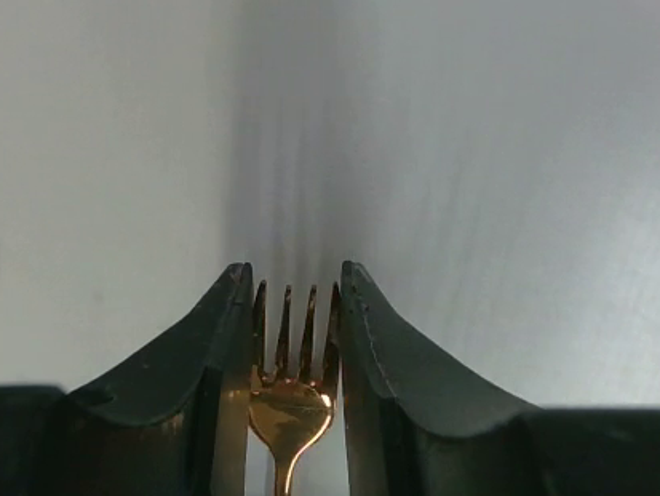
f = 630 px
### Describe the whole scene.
A shiny gold-coloured fork sits between two dark gripper fingers, with its tines pointing toward the top of the picture. Behind it is a plain, pale grey surface with soft shadows and a brighter area to the right.

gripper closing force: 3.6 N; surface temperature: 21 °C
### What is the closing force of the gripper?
The gripper's closing force is 3.6 N.

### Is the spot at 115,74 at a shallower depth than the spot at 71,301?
yes

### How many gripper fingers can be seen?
Two gripper fingers

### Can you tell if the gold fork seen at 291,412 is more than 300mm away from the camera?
no

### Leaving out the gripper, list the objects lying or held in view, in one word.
Fork

